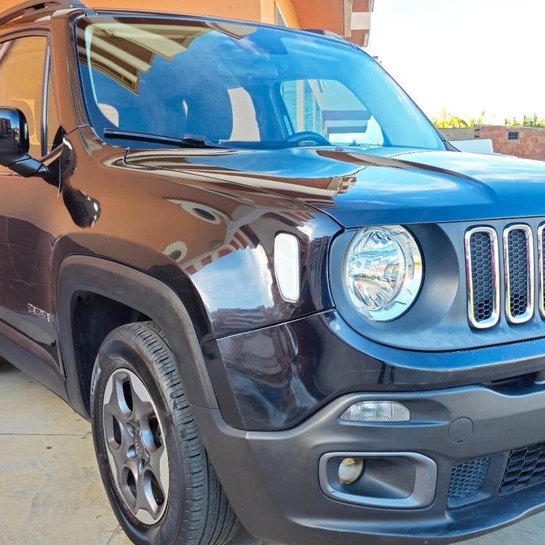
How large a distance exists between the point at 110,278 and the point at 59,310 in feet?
1.45

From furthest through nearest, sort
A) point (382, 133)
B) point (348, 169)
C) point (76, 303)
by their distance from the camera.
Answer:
point (382, 133) > point (76, 303) > point (348, 169)

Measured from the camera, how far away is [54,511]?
244cm

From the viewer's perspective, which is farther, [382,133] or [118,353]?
[382,133]

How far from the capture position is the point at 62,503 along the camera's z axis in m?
2.49

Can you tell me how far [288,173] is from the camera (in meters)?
1.80

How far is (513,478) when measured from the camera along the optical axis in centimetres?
171

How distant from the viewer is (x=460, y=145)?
405 centimetres

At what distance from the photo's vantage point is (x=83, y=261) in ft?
6.94

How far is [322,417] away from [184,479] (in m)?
0.54

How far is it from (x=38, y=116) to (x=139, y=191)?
0.99 m

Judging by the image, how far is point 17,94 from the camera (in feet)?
9.61

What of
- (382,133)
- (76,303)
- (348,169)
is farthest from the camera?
(382,133)

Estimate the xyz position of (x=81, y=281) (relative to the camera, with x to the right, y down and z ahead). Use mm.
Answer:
(-604, 29, 2132)

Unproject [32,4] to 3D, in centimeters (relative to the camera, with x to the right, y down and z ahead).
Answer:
(-101, -113, 290)

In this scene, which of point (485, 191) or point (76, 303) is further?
point (76, 303)

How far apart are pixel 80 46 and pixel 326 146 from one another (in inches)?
37.7

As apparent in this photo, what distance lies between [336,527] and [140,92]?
5.34 feet

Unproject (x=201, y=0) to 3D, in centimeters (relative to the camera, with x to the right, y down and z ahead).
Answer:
(-72, -279, 700)

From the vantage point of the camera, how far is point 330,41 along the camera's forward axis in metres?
3.19

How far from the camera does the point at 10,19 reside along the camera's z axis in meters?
3.07

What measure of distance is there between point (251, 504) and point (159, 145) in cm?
120

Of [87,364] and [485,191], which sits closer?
[485,191]
